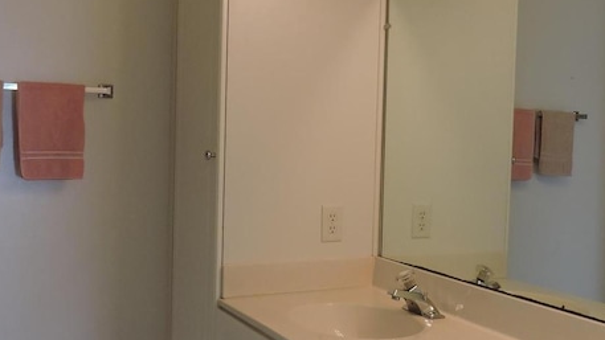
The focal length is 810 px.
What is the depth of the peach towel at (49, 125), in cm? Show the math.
Opposite edges: (49, 82), (49, 181)
Real size ≈ 29.8 cm
Size in the image = 181 − 82 = 99 px
Depth = focal length × real size ÷ size in the image = 810 × 29.8 ÷ 99 = 243.8 cm
